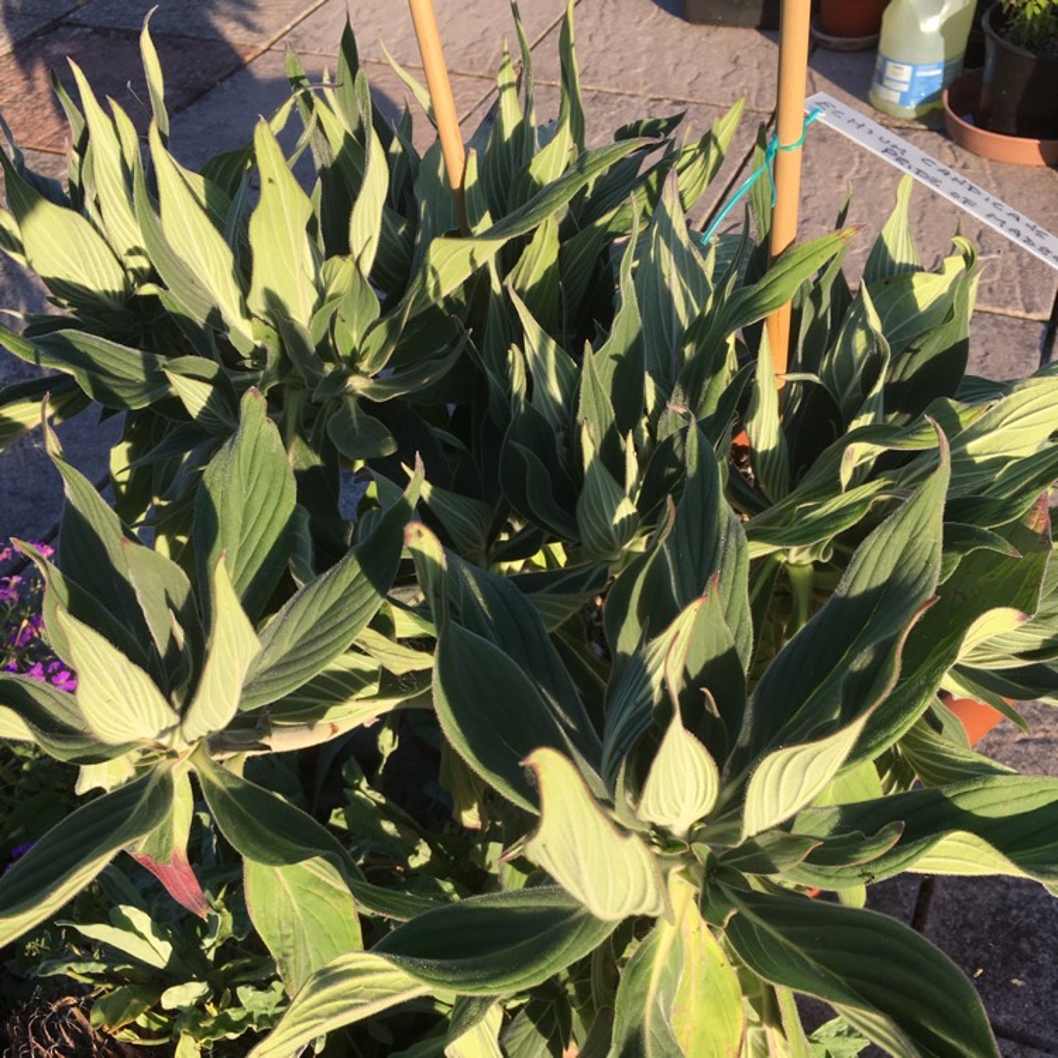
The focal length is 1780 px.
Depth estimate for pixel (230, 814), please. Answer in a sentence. From the viewpoint of this photo, pixel (230, 814) is 73.9 cm away.
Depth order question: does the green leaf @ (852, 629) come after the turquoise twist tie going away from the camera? No.
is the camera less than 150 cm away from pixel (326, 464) Yes.
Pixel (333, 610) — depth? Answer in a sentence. Pixel (333, 610) has a depth from the camera of 74.2 cm.
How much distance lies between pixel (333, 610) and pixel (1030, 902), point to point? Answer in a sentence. A straight line from pixel (333, 610) to pixel (1030, 902) would be 47.1 cm long.
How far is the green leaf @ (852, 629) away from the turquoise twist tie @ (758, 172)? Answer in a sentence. The real-world distance between the green leaf @ (852, 629) and the turquoise twist tie @ (758, 172) is approximately 24.9 cm.
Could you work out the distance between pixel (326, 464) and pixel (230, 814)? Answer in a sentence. Measured point to point, pixel (326, 464) and pixel (230, 814) are 17.4 cm apart.
